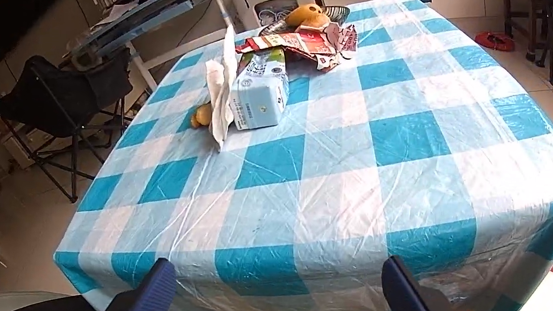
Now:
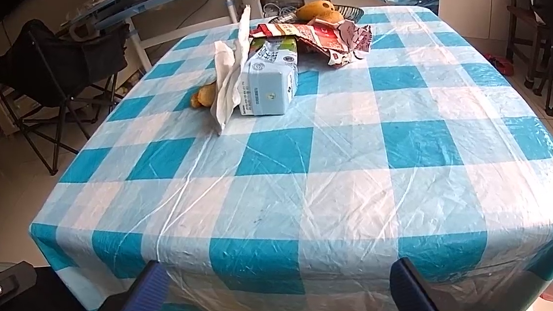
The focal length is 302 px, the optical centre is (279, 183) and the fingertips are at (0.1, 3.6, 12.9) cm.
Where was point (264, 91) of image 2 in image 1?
[255, 105]
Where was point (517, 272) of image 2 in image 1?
[519, 254]
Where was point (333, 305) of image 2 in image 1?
[339, 301]
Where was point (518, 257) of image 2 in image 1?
[515, 240]
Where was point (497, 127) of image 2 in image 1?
[485, 111]
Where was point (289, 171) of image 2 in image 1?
[283, 179]
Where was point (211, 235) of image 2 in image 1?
[216, 247]
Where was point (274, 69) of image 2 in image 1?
[262, 83]
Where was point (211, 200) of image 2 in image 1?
[214, 214]
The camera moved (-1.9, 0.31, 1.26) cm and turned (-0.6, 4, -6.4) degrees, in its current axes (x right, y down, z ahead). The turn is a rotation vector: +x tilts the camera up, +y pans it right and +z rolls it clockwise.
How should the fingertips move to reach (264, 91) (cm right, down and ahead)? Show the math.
In image 1: (255, 105)
Lens distortion: small
Without the rotation = (255, 105) rotated by (0.6, -4, 6.4) degrees = (243, 98)
Disparity in x = 243 − 264 = -21 px
Pixels from centre = 243 − 279 = -36 px
Depth = (focal length × move right − pixels from centre × move ahead) ÷ disparity = (302 × (-1.9) − (-36) × 1.26) ÷ (-21) = (-573.8 − (-45.36)) ÷ (-21) = -528.44 ÷ (-21) = 25.2 cm
Right of the camera ≈ -1.3 cm
Down from the camera ≈ -8.0 cm
From the fingertips = (right, down, depth) − fingertips = (-1.3, -8.0, 25.2) − (0.1, 3.6, 12.9) = (-1.4, -11.6, 12.3) cm
Between the fingers? no
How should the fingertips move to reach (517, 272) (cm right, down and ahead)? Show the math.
In image 1: (519, 254)
Lens distortion: too large to triangulate
Depth by eye ≈ 15.5 cm
Right of the camera ≈ 16.7 cm
Down from the camera ≈ 6.3 cm
From the fingertips = (right, down, depth) − fingertips = (16.7, 6.3, 15.5) − (0.1, 3.6, 12.9) = (16.6, 2.7, 2.6) cm
Between the fingers? no
